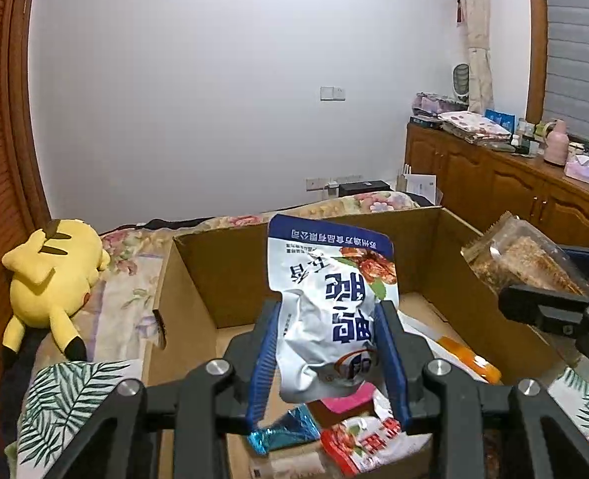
1. Would the sesame pack located at x=522, y=262 be farther from the viewpoint than the cardboard box located at x=237, y=277?
no
2. Between the white-and-blue snack pouch located at x=333, y=297 and the cardboard box located at x=237, y=277, how far is it? A rough figure will do. Say it as you would aloud.
twenty centimetres
3. What distance is there between the point at x=571, y=79 and the sesame pack located at x=522, y=262? A rough figure will do. Say it as you would aloud.
one hundred eighty-nine centimetres
4. is the white-and-blue snack pouch located at x=333, y=297 further away than 20 centimetres from cam
no
5. Which is farther from the spot the photo was taken from, the point at x=571, y=79 or the point at x=444, y=39?
the point at x=444, y=39
